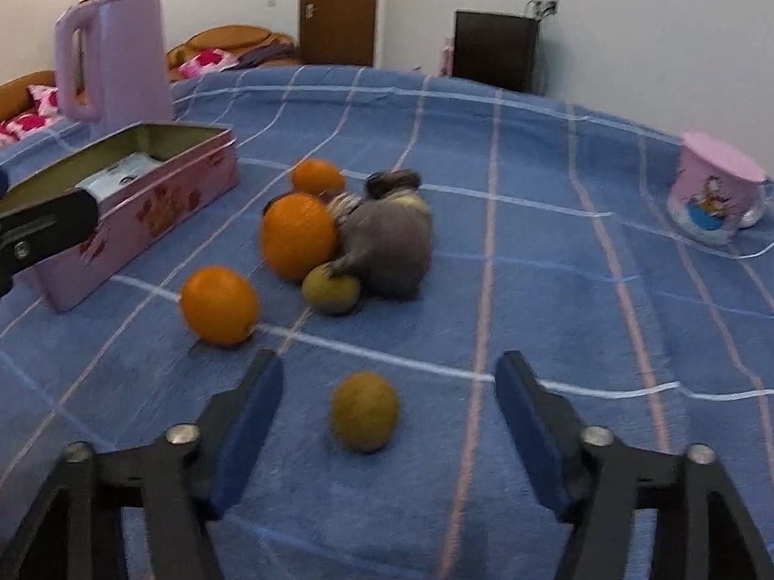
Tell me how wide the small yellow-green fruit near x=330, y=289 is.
0.028 m.
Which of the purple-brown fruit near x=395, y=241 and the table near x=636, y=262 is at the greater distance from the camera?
The table.
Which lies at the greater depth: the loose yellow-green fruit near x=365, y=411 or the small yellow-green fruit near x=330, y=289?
The small yellow-green fruit.
